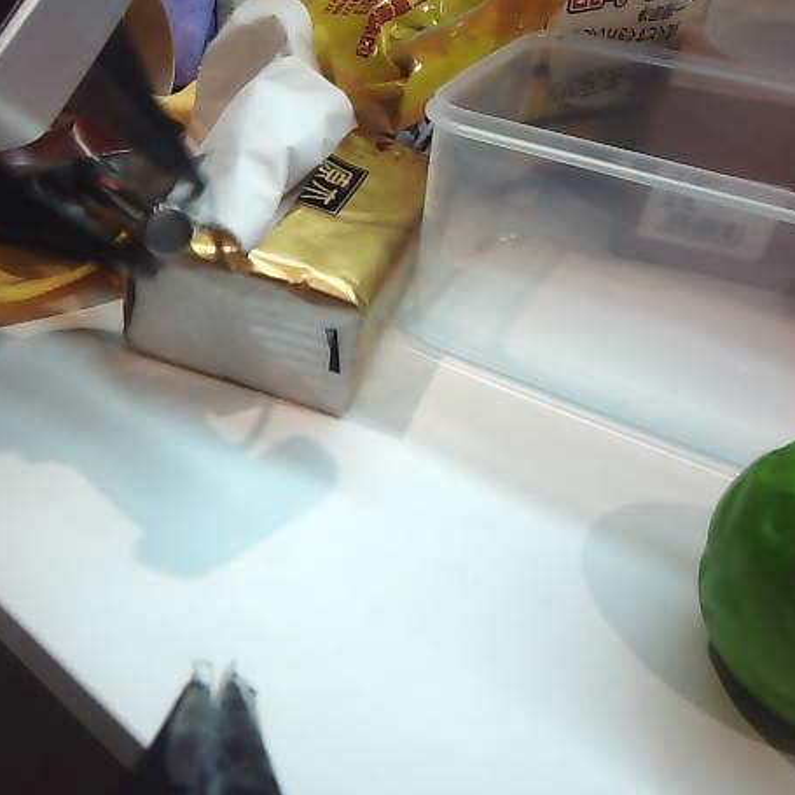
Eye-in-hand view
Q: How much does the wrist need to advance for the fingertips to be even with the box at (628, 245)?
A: 20.1 centimetres along the approach axis.
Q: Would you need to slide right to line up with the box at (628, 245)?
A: Yes.
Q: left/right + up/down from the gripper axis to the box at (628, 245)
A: Move the gripper 12.4 centimetres right and 2.1 centimetres down.
